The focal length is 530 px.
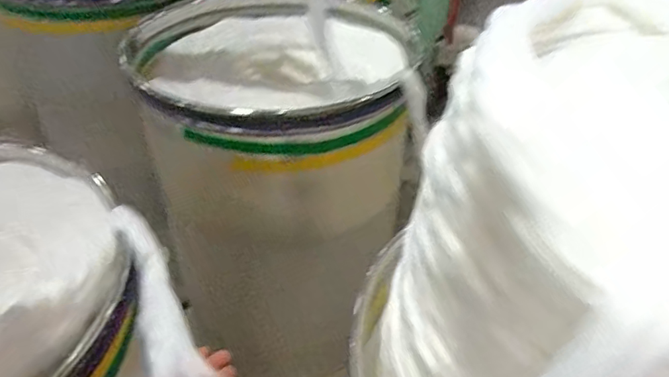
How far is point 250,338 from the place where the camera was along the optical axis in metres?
1.08

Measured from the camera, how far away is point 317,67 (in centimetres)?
104.6

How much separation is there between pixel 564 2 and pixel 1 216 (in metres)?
0.61

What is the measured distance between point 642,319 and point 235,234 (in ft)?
2.59

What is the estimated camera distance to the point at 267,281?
3.307 ft

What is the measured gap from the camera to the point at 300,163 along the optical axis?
81.9cm

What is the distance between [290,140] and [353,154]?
11.5 centimetres

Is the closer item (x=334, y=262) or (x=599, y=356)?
(x=599, y=356)

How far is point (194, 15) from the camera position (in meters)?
1.09

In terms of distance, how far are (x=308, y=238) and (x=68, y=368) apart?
1.786ft

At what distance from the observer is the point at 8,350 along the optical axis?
41.0 centimetres

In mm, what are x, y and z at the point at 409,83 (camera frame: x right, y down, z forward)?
(120, -165, 844)

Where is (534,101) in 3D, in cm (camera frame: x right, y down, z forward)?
(10.3, -4.4, 27.2)

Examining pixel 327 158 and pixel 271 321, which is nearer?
pixel 327 158

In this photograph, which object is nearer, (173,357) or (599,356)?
(599,356)

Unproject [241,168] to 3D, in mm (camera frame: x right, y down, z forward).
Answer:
(-144, -30, 825)

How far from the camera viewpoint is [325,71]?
105.5 cm

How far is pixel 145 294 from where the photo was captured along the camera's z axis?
1.674 feet

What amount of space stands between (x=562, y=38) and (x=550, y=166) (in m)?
0.20

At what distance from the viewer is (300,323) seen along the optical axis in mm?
1056

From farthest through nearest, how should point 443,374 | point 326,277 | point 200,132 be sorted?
point 326,277 > point 200,132 > point 443,374

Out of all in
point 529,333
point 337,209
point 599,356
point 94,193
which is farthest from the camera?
point 337,209

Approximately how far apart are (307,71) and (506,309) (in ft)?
2.73
